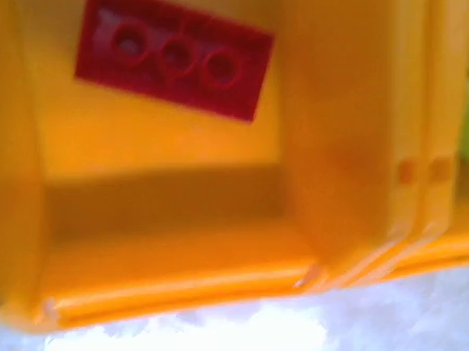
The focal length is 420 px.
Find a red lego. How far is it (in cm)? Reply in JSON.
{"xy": [147, 45], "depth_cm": 13.8}
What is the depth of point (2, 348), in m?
0.181
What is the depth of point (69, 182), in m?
0.165
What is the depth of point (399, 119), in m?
0.104
